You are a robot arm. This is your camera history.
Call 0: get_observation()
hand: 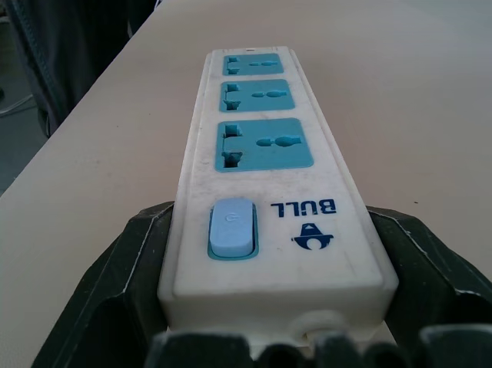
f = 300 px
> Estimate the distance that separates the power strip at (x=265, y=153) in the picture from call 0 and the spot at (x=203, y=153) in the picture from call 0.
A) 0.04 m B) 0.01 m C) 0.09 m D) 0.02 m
D)
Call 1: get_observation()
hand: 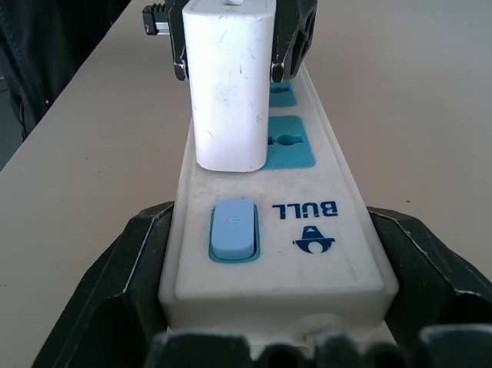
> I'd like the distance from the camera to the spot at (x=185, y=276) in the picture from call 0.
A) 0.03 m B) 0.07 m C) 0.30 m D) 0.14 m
B)
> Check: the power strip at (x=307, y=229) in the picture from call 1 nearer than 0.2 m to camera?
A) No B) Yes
B)
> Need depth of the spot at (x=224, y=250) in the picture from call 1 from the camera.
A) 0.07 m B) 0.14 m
A)
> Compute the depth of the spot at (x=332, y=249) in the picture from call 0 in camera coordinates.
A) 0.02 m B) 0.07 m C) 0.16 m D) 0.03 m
B)
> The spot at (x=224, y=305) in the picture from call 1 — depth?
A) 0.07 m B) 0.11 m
A)
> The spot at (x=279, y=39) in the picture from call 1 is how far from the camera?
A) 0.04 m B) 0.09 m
B)
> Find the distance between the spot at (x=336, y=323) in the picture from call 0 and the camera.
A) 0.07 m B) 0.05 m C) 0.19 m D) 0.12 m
A)
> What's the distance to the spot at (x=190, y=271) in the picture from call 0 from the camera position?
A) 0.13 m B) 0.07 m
B)
